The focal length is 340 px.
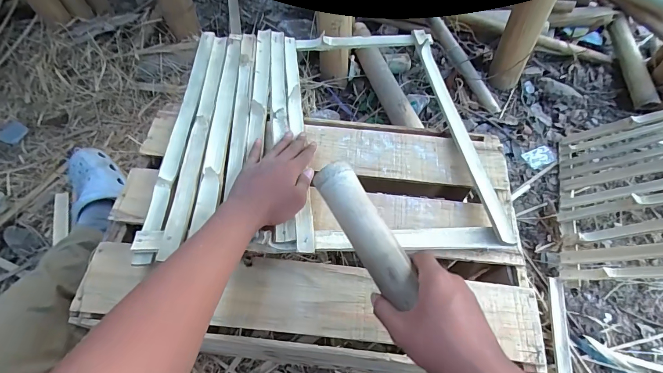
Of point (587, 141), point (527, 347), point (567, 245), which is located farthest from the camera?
point (587, 141)

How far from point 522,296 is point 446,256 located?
0.350 ft

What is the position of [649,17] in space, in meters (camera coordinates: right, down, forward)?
(1.083, -0.577, 1.162)

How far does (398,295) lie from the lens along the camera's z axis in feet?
1.10

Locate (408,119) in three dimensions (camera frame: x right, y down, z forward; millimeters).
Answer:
(221, -191, 973)

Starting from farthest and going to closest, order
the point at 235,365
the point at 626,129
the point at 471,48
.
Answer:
the point at 471,48, the point at 626,129, the point at 235,365

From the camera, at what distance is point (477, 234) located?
0.47 meters

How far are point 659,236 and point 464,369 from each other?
0.93 metres

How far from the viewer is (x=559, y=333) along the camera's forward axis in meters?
0.72

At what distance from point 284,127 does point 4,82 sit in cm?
107.3

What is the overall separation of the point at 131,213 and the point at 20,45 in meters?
1.05

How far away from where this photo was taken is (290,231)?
0.45 m

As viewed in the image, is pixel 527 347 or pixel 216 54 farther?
pixel 216 54

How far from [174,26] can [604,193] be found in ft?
4.28

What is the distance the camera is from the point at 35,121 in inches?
39.61

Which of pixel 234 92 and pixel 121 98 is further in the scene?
pixel 121 98

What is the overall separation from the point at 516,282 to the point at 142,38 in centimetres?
122.1

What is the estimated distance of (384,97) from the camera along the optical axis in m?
1.04

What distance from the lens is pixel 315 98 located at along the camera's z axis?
1067 millimetres

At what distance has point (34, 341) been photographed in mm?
464

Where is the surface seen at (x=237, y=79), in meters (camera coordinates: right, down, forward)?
(-0.174, -0.199, 0.632)

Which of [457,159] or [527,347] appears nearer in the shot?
[527,347]

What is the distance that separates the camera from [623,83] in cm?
109.8
